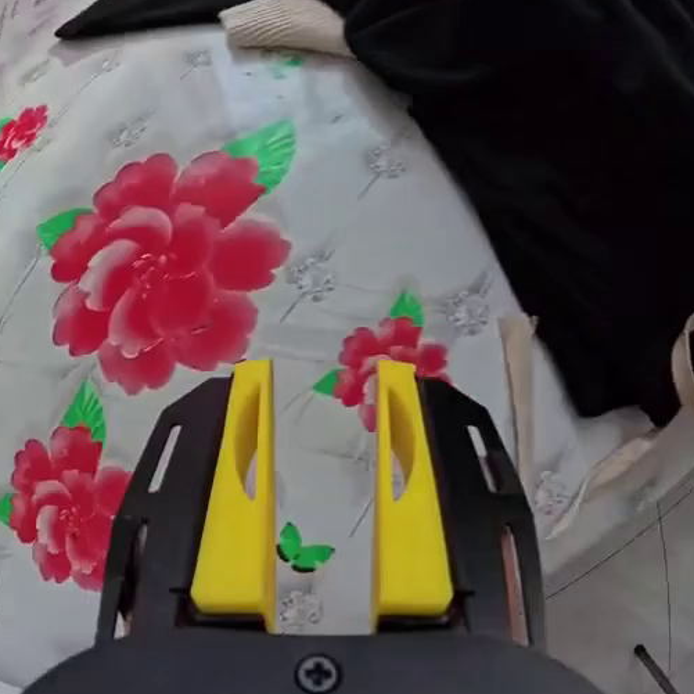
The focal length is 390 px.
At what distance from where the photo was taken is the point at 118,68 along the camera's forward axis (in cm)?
46.6

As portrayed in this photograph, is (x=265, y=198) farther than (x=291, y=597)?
Yes

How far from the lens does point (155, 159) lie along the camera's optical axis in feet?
1.393

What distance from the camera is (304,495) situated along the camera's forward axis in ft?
1.149

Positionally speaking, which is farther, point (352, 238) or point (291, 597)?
point (352, 238)

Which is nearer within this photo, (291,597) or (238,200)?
(291,597)

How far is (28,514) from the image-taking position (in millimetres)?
329

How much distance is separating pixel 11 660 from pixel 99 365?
0.442 m

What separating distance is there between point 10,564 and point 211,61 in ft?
2.440

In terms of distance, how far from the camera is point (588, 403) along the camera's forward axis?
376 millimetres

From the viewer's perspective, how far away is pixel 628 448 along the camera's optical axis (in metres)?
0.376

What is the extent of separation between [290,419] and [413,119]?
1.292ft

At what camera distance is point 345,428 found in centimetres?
36.7

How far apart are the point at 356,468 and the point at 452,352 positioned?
14.9cm

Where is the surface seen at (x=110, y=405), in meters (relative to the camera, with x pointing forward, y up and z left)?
(0.363, -0.060, 0.253)

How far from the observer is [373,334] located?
1.270 feet

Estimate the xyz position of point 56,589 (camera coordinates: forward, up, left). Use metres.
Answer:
(0.313, -0.282, 0.332)

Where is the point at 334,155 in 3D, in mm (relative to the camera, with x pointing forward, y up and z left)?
(431, 225, 10)

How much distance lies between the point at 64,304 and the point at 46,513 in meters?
0.250

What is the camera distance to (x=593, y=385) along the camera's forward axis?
1.234ft

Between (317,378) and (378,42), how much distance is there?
435 millimetres
